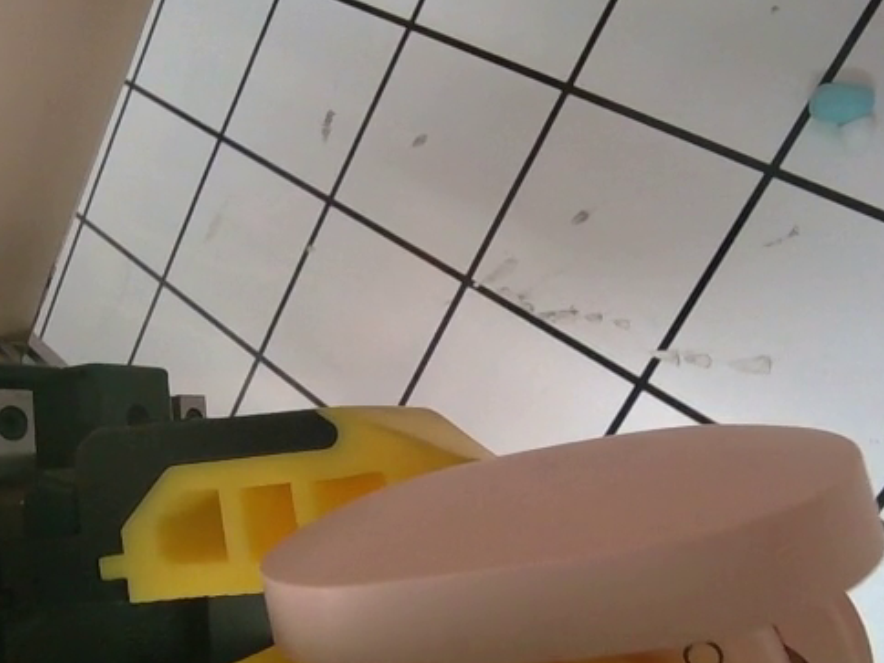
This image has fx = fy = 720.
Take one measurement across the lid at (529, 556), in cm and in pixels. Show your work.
Actual size ≈ 5.4 cm
Opposite edges: (265, 592), (877, 511)
Size in the image = √((877 - 265)² + (592 - 511)²) = 617 px
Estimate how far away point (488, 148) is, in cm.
35.4
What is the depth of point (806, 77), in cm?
28.3
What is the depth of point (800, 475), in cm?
6.1
